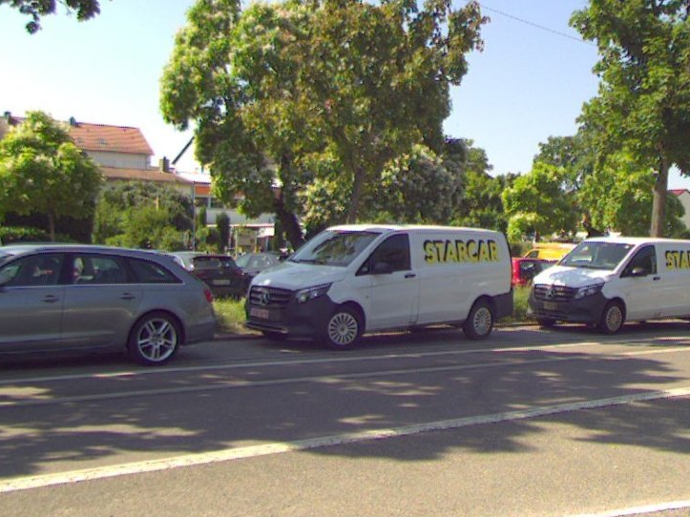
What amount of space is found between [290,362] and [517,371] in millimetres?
2868

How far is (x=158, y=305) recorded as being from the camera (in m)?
12.6

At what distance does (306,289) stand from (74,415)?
6450 millimetres

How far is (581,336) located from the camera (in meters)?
16.6

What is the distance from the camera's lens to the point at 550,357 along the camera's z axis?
13.0 meters

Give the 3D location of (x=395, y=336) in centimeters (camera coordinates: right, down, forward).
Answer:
(87, 126, 1573)

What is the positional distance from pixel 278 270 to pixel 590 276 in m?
7.00

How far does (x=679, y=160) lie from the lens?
82.9 feet

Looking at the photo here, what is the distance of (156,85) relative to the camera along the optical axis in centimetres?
4413

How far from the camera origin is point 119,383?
392 inches

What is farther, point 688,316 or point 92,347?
point 688,316

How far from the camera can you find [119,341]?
1198cm

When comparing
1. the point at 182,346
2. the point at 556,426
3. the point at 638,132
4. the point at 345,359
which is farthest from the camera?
the point at 638,132

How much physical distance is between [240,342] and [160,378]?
391 centimetres

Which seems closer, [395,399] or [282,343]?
[395,399]

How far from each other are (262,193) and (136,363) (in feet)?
103

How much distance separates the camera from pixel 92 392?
9.41 metres

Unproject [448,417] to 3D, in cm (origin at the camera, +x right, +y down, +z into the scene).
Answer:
(90, 132, 807)

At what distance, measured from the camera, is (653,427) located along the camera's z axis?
7805 millimetres

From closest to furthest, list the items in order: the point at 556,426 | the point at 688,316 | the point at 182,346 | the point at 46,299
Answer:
the point at 556,426
the point at 46,299
the point at 182,346
the point at 688,316

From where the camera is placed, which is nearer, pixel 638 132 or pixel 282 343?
pixel 282 343

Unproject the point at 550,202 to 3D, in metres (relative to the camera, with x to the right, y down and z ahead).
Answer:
(12.68, -3.31, 57.07)

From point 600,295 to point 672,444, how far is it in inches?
452
